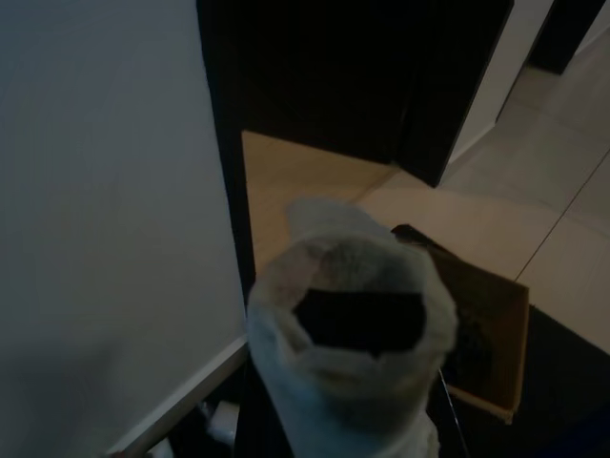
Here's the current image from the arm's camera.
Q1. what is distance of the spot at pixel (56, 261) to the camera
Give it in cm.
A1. 34.2 cm.

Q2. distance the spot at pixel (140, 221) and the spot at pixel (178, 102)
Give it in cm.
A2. 12.7 cm.

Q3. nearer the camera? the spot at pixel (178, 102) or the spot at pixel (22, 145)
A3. The spot at pixel (22, 145).

